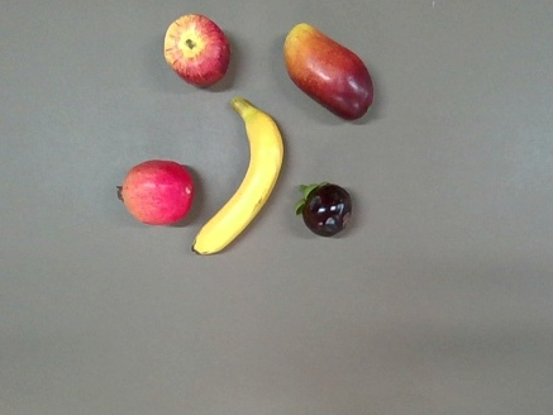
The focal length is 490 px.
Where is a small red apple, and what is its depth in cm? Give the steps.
Pixel: (198, 46)
Endpoints: (175, 72), (219, 28)
Apparent size = sqrt((219 - 175)^2 + (72 - 28)^2) = 62 px
Actual size ≈ 6.6 cm
Distance = focal length * actual size / apparent size = 490 * 6.6 / 62 = 52.2 cm
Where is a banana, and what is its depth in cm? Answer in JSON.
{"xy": [244, 204], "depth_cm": 57.1}
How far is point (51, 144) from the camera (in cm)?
60.2
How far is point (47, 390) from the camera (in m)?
0.656
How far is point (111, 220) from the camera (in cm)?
61.6
